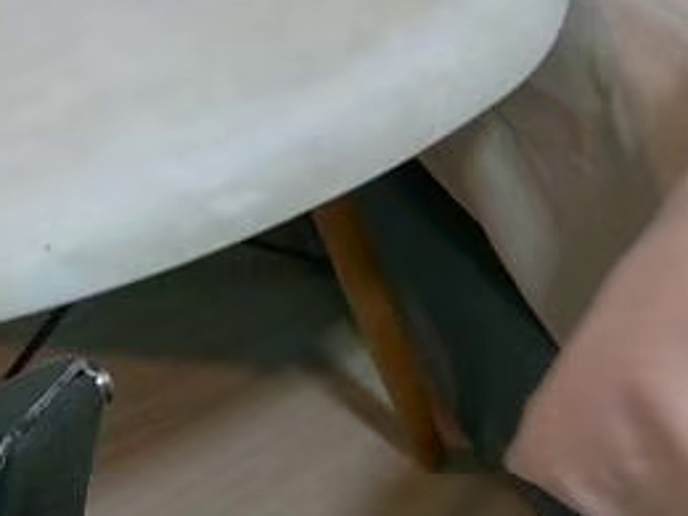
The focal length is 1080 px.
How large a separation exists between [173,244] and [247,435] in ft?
1.528

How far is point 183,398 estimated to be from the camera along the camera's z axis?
895 millimetres

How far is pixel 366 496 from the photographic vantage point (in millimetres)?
843

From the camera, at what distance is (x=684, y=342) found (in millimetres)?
329

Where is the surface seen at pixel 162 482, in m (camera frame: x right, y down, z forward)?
(-0.141, 0.175, 0.844)

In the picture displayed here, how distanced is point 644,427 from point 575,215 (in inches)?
10.68

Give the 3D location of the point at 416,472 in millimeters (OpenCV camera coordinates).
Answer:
(58, 169, 856)

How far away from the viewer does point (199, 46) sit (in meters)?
0.498

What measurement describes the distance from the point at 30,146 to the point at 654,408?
26.8 centimetres

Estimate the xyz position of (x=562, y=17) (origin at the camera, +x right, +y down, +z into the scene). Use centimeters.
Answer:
(10.7, -11.8, 52.5)

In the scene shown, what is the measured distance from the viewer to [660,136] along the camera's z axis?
0.528 metres

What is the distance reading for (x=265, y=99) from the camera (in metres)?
0.468

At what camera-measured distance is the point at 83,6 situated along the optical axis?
0.524 meters

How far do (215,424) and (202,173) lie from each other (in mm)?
473

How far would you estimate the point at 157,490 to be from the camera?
840 mm

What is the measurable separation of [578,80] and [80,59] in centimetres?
24.9

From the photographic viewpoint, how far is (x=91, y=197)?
42.5 cm

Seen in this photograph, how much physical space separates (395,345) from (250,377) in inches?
6.58
